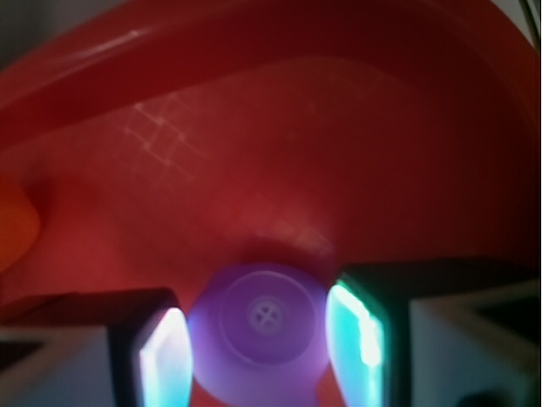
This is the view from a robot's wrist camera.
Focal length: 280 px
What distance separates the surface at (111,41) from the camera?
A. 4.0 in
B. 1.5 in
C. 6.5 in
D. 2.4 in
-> D
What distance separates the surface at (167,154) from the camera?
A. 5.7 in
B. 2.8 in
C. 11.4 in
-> B
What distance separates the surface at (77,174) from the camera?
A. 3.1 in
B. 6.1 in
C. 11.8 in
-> A
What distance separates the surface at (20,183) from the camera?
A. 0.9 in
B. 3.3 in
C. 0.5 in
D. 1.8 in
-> B
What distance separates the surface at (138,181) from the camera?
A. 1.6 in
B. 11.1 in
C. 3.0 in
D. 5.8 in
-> C
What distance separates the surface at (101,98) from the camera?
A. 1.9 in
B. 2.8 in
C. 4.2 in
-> B
